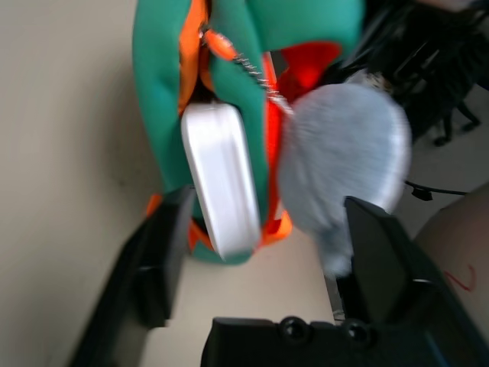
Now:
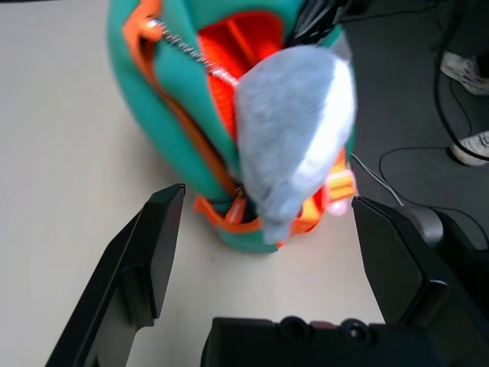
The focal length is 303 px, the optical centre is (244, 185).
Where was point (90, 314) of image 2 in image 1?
on the gripper
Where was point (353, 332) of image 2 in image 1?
on the gripper
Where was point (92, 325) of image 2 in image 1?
on the gripper
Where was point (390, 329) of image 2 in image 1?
on the gripper
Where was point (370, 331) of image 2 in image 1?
on the gripper
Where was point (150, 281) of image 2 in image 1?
on the gripper
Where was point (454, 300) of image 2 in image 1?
on the gripper
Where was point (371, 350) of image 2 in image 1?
on the gripper
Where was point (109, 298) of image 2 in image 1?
on the gripper
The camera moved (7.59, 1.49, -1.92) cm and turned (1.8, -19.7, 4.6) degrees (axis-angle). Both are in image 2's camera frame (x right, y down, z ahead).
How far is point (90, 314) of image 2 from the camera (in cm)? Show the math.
Same point in image 1: it moves with the camera, so can't triangulate
Depth by eye ≈ 6.4 cm
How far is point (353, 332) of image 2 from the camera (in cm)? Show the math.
Same point in image 1: it moves with the camera, so can't triangulate
Depth by eye ≈ 6.4 cm
